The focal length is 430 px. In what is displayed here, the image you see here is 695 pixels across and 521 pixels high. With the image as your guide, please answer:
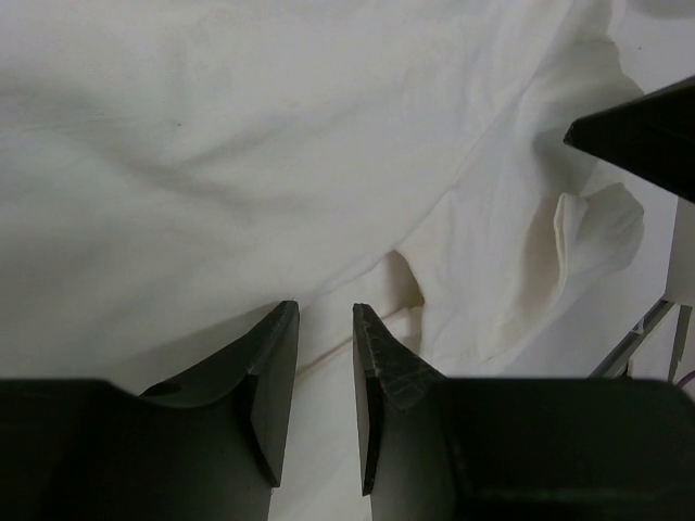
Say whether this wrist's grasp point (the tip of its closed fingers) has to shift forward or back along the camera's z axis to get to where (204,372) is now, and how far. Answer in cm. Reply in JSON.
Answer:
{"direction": "back", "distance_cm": 6.5}

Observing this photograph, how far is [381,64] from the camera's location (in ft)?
0.559

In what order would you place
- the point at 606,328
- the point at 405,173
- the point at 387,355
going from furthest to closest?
1. the point at 606,328
2. the point at 405,173
3. the point at 387,355

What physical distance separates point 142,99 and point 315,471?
6.49 inches

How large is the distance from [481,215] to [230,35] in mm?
152

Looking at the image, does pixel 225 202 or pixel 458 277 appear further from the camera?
pixel 458 277

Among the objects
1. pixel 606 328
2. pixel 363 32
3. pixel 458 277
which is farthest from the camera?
pixel 606 328

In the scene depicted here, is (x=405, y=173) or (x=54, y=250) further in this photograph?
(x=405, y=173)

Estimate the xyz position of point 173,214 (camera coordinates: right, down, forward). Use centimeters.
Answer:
(-5.0, -1.5, 12.9)

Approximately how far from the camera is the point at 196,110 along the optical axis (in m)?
0.127

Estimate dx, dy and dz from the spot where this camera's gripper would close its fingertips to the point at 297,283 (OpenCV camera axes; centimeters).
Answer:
(-1.1, -0.9, 1.4)

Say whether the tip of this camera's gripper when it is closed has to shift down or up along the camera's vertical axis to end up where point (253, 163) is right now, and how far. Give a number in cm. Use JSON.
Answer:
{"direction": "up", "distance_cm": 5.1}

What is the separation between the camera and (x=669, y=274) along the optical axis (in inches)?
22.53

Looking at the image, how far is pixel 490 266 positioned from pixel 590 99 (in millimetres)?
134

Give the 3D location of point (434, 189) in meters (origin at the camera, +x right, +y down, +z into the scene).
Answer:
(0.045, -0.035, 0.198)

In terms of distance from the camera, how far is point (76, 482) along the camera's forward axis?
3.1 centimetres

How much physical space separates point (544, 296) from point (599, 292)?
0.175 metres

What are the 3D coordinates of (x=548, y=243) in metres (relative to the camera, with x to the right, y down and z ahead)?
(0.133, -0.013, 0.270)

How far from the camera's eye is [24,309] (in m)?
0.110

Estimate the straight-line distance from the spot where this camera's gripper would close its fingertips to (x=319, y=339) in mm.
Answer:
31

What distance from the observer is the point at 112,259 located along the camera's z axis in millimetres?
121

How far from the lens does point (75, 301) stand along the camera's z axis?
0.117 meters

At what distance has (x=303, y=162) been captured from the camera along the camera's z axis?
6.10 inches

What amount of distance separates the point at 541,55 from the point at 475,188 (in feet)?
0.284

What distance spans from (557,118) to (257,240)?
0.218 meters

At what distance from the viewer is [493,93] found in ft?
0.699
